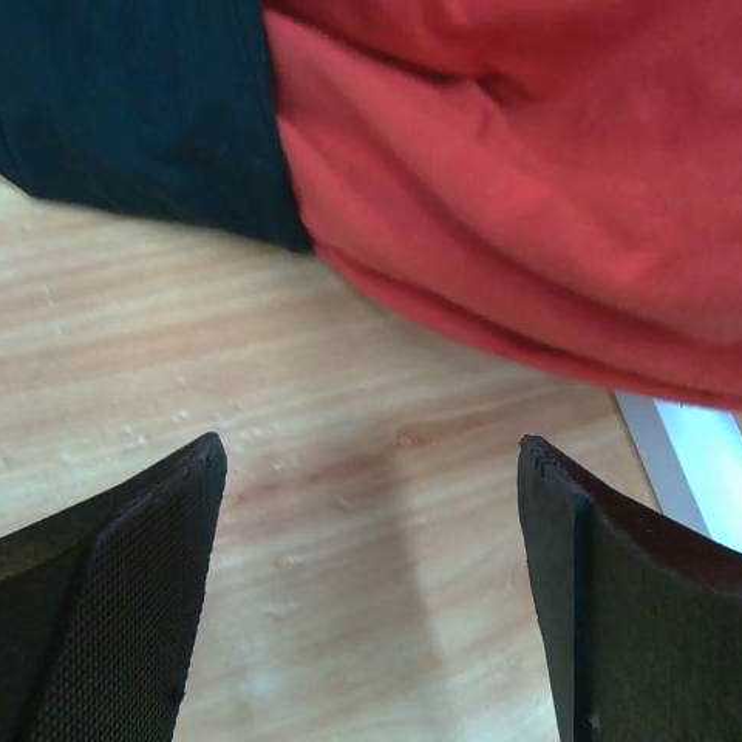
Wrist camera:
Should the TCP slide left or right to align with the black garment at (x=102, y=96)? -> left
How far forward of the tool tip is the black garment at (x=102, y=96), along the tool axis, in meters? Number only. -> 0.087
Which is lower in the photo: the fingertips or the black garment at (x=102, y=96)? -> the fingertips
